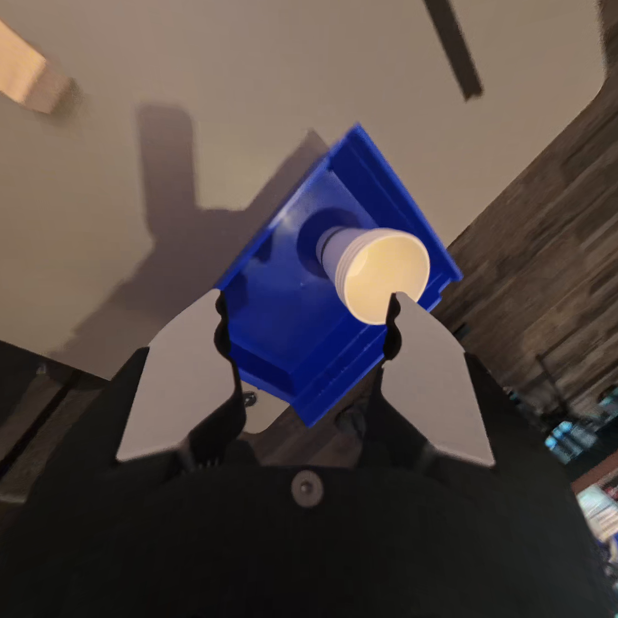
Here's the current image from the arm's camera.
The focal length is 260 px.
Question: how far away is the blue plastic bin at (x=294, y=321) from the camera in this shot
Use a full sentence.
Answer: The camera sees the blue plastic bin at (x=294, y=321) at a depth of 39.3 cm.

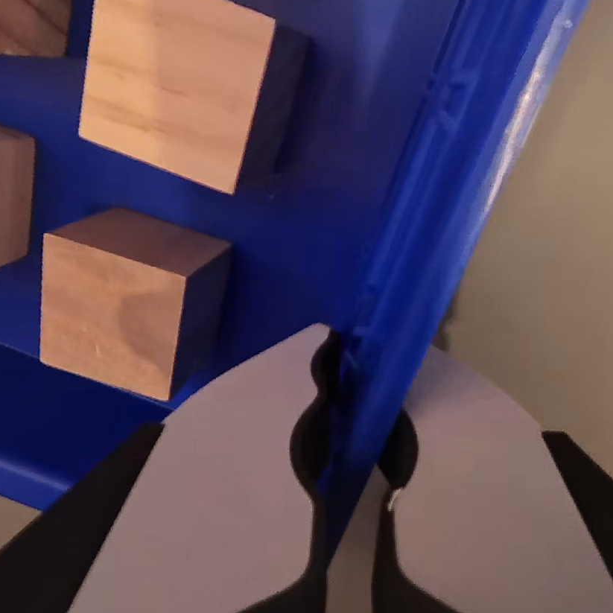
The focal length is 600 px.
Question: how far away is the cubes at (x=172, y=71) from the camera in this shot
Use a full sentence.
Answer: The camera sees the cubes at (x=172, y=71) at a depth of 14.1 cm.

